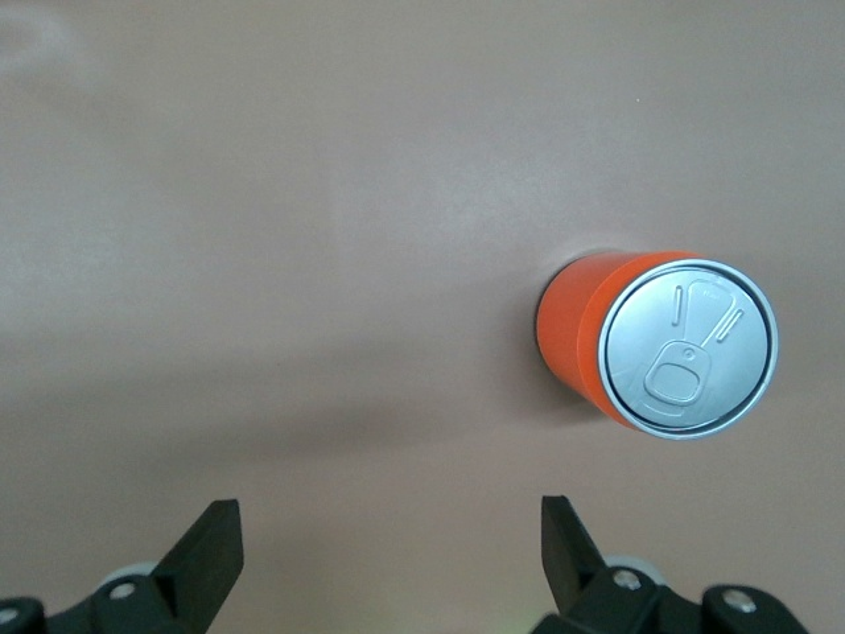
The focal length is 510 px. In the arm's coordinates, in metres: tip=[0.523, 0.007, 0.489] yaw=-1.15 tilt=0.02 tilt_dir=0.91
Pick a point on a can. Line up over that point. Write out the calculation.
Can: at (664, 336)
Spot straight below the gripper: (417, 327)
Error right in the image ≈ 0.224 m
Error up in the image ≈ 0.013 m
Image right, in the arm's axes = (cos(yaw), sin(yaw)) = (cos(-1.15), sin(-1.15)) = (0.408, -0.913)
Image up, in the arm's axes = (-sin(yaw), cos(yaw)) = (0.913, 0.408)
Move = error right · image right + error up · image up = 0.224 · (0.408, -0.913) + 0.013 · (0.913, 0.408) = (0.103, -0.199) m
New position = tip + move = (0.523, 0.007) + (0.103, -0.199) = (0.626, -0.192) m
Distance to move = √(0.103² + (-0.199)²) = 0.224 m
Lined up already (within 0.02 m)? 0.224 ≥ 0.02, so no
